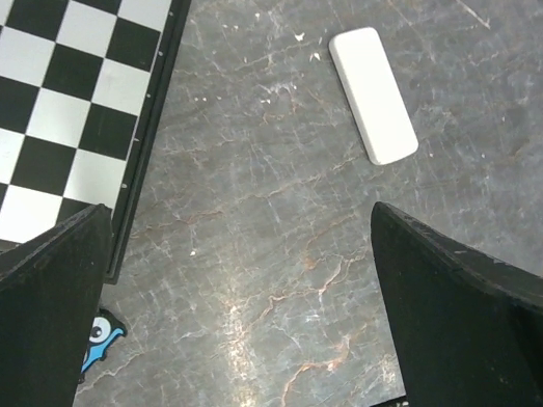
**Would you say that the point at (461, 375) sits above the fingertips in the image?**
no

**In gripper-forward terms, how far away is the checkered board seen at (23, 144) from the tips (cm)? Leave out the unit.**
12.3

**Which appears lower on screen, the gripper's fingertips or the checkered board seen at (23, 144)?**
the gripper's fingertips

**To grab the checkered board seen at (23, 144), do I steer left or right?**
left

